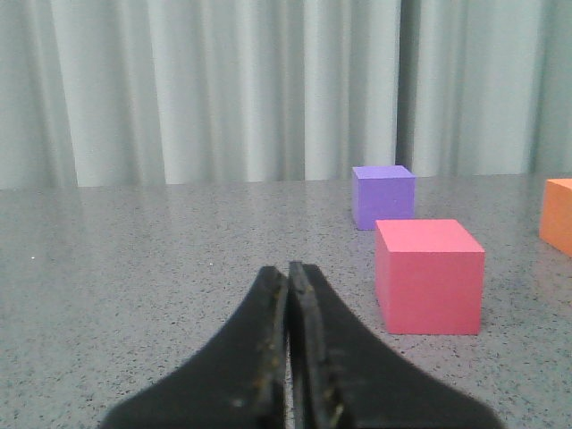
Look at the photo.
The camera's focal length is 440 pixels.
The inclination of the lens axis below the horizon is 18 deg.
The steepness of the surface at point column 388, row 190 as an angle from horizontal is 88 deg.
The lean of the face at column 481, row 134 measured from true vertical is 1 deg.
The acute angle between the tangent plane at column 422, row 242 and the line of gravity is 90 deg.
